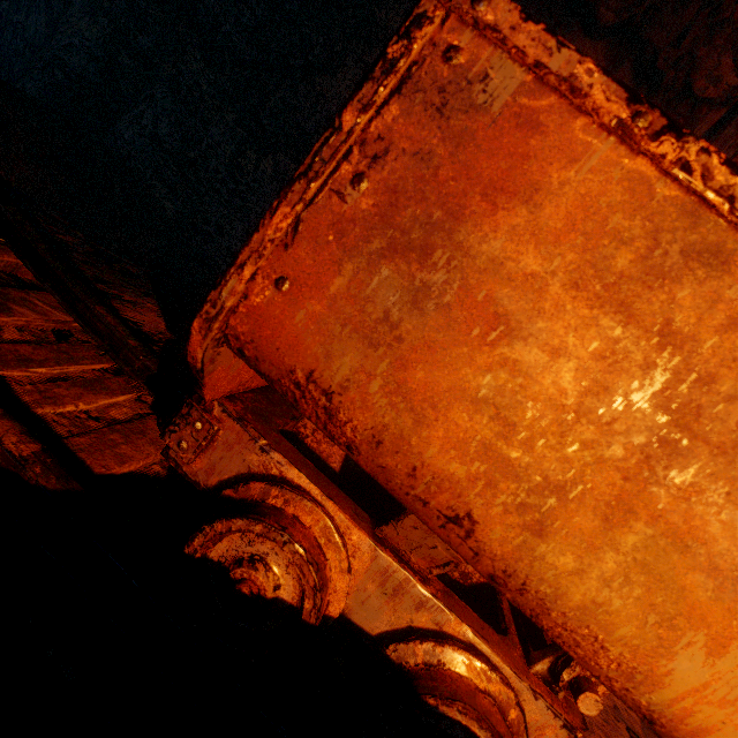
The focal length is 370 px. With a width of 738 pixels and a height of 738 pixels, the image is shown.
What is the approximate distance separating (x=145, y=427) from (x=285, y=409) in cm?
66

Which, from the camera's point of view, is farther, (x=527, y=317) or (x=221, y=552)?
(x=221, y=552)

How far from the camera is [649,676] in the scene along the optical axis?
61 centimetres

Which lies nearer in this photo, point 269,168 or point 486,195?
point 486,195

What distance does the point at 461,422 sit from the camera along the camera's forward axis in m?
0.62

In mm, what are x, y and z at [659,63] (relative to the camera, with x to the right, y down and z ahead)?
(2154, -2265, 2740)

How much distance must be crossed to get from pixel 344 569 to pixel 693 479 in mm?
722

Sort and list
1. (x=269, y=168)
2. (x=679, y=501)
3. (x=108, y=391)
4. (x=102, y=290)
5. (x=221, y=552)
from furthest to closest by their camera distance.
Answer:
1. (x=269, y=168)
2. (x=102, y=290)
3. (x=108, y=391)
4. (x=221, y=552)
5. (x=679, y=501)

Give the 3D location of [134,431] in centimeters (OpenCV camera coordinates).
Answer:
(-88, 24, 139)

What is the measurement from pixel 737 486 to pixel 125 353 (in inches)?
79.9

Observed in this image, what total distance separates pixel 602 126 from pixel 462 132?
20cm

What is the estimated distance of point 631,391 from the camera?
576mm

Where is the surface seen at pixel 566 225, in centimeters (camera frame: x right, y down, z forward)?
(31, -22, 57)

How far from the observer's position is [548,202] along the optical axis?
576mm

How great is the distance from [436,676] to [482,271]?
2.90ft

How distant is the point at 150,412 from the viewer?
61.5 inches

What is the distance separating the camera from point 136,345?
5.54 feet

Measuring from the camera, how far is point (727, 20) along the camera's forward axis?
237cm

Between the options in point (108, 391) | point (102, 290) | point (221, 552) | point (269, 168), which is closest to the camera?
point (221, 552)

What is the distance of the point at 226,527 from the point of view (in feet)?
2.75

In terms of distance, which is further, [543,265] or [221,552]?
[221,552]

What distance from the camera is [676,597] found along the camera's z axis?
0.59 m

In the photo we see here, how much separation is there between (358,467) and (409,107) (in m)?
1.07
